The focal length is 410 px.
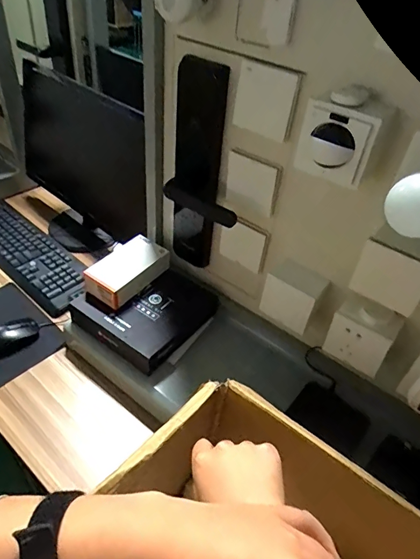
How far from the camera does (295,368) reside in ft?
2.709

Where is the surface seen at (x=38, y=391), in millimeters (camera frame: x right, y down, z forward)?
(-325, 214, 773)

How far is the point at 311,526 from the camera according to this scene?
0.291 meters

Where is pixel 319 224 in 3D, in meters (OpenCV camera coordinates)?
(0.184, -0.093, 0.685)

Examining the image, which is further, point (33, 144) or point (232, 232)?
point (33, 144)

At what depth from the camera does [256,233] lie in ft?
2.283

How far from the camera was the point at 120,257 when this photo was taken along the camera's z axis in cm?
80.9

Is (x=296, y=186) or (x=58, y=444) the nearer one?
(x=296, y=186)

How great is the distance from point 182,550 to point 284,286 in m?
0.454

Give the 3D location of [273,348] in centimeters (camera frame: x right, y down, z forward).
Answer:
(13.0, 14.3, 83.7)

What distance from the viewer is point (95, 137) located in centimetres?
126.5

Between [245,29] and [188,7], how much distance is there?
81 mm

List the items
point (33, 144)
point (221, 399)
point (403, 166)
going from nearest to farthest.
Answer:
point (403, 166), point (221, 399), point (33, 144)

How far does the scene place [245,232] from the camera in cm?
70.9

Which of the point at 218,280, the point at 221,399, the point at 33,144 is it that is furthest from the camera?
the point at 33,144

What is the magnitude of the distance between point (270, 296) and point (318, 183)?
0.641 ft

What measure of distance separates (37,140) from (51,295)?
19.60 inches

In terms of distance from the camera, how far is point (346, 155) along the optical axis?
1.543ft

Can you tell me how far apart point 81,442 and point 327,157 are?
63.2 cm

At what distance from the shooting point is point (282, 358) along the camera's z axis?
2.727 feet

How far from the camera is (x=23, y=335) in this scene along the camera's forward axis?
82.7 cm

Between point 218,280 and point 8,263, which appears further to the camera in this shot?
point 8,263

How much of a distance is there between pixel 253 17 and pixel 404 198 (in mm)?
334
